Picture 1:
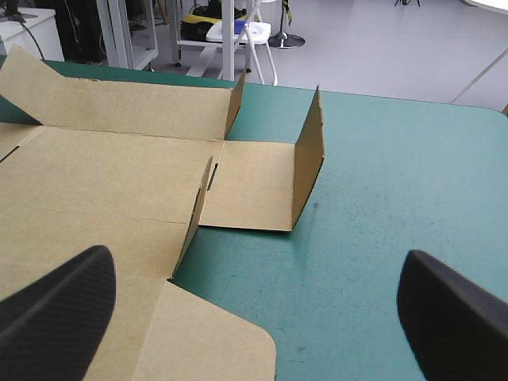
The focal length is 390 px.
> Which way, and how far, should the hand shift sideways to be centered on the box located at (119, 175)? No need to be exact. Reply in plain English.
The side-to-side move that centers the gripper on the box located at (119, 175) is 169 mm left.
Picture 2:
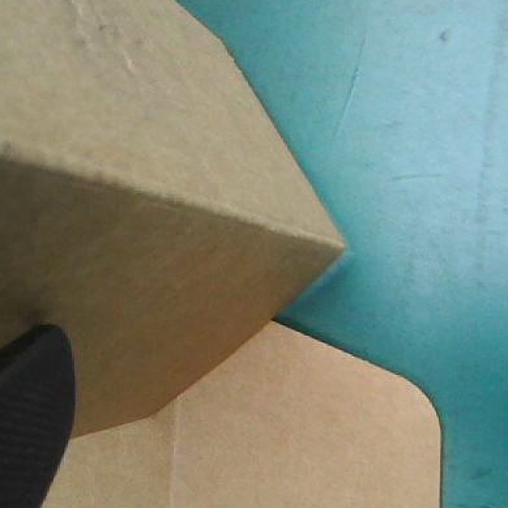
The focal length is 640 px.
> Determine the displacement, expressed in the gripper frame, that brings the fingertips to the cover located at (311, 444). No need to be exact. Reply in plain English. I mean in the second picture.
Reaching the cover located at (311, 444) means the fingers travel 6 mm right, 93 mm down and 88 mm forward.
